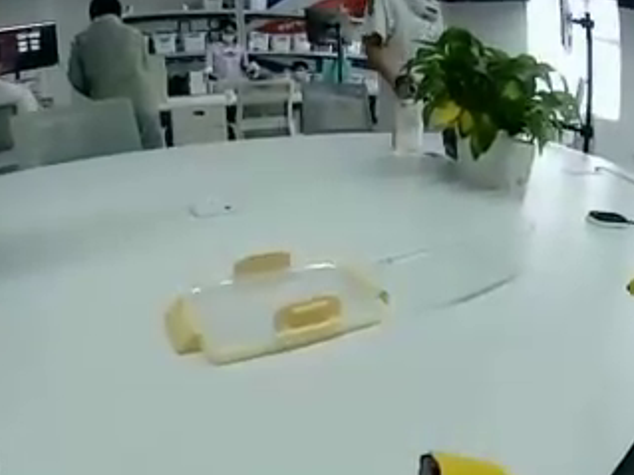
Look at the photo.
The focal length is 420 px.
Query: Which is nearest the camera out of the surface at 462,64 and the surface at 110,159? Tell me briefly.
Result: Looks like the surface at 462,64.
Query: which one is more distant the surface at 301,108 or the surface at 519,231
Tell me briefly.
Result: I think the surface at 301,108.
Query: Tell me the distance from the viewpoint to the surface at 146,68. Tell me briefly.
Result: Somewhere near 2297 millimetres.
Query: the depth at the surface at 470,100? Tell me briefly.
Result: That's 774 millimetres.
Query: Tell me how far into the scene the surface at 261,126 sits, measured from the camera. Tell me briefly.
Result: Looks like 3209 millimetres.
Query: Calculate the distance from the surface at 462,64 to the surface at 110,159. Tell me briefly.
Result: Best guess: 896 millimetres.
